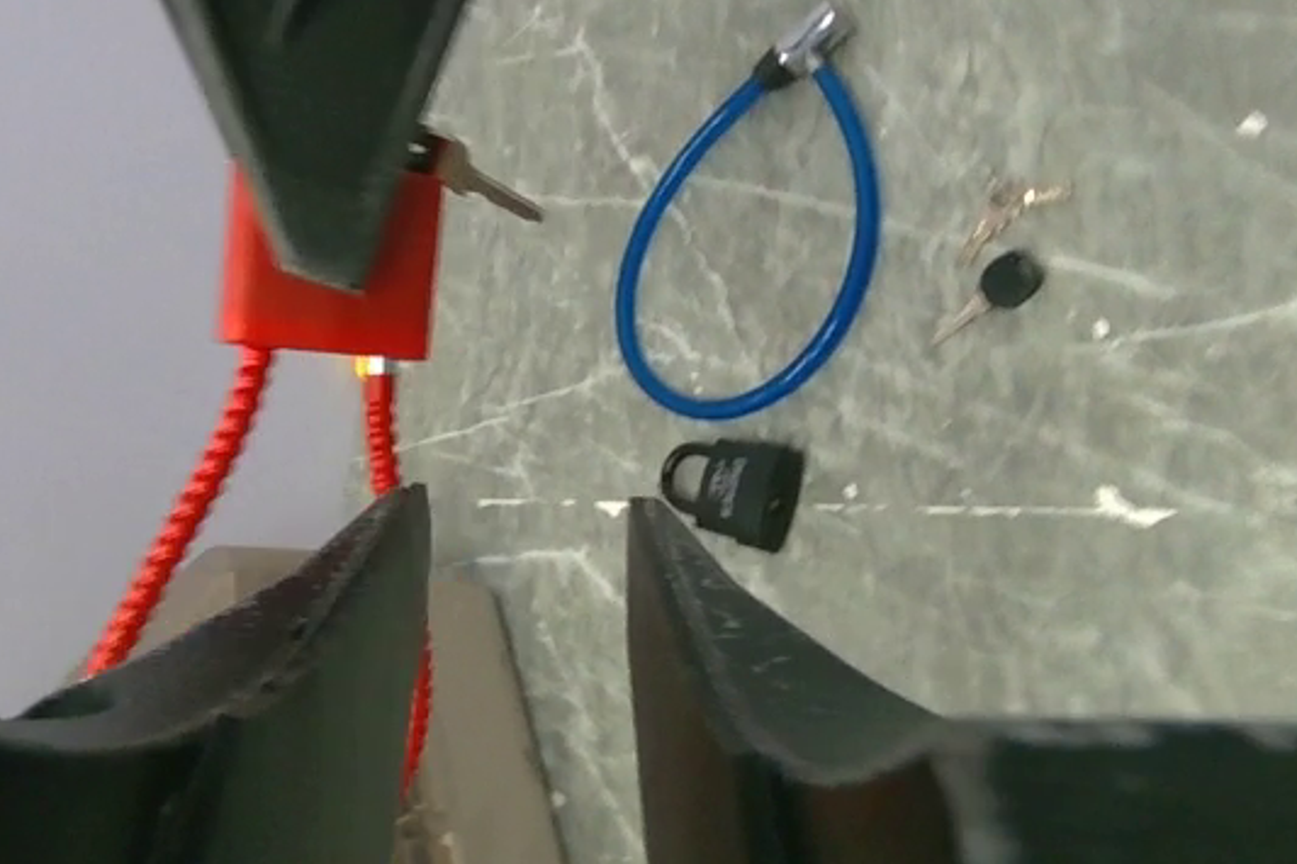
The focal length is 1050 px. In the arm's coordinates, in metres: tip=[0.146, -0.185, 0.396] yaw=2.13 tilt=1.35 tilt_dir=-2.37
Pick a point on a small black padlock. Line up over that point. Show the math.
Small black padlock: at (743, 507)
Where the gripper would land: (1219, 705)
Offset right in the image ≈ -0.198 m
Offset up in the image ≈ 0.110 m
Image right, in the arm's axes = (cos(yaw), sin(yaw)) = (cos(2.13), sin(2.13)) = (-0.531, 0.848)
Image up, in the arm's axes = (-sin(yaw), cos(yaw)) = (-0.848, -0.531)
Move = offset right * image right + offset up * image up = -0.198 * (-0.531, 0.848) + 0.110 * (-0.848, -0.531) = (0.012, -0.226) m
Target = tip + move = (0.146, -0.185) + (0.012, -0.226) = (0.158, -0.411) m
Length of the move = sqrt(0.012^2 + (-0.226)^2) = 0.226 m
Lined up already (within 0.02 m)? 0.226 >= 0.02, so no
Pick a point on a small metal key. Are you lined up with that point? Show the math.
Small metal key: at (1015, 276)
Where the gripper would land: (1219, 705)
Offset right in the image ≈ -0.047 m
Offset up in the image ≈ 0.203 m
Image right, in the arm's axes = (cos(yaw), sin(yaw)) = (cos(2.13), sin(2.13)) = (-0.531, 0.848)
Image up, in the arm's axes = (-sin(yaw), cos(yaw)) = (-0.848, -0.531)
Move = offset right * image right + offset up * image up = -0.047 * (-0.531, 0.848) + 0.203 * (-0.848, -0.531) = (-0.147, -0.148) m
Target = tip + move = (0.146, -0.185) + (-0.147, -0.148) = (-0.001, -0.333) m
Length of the move = sqrt((-0.147)^2 + (-0.148)^2) = 0.209 m
Lined up (within 0.02 m)? 0.209 >= 0.02, so no
